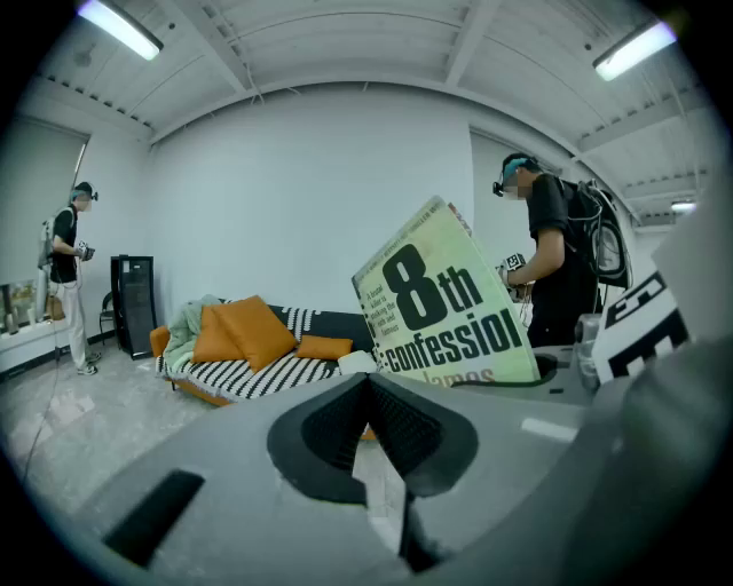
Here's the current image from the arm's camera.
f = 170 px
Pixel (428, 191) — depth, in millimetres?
1165mm

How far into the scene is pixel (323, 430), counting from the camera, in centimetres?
6.3cm

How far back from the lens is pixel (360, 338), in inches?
47.9in

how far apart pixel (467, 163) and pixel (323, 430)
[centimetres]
174.8cm

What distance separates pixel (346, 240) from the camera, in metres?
1.231m

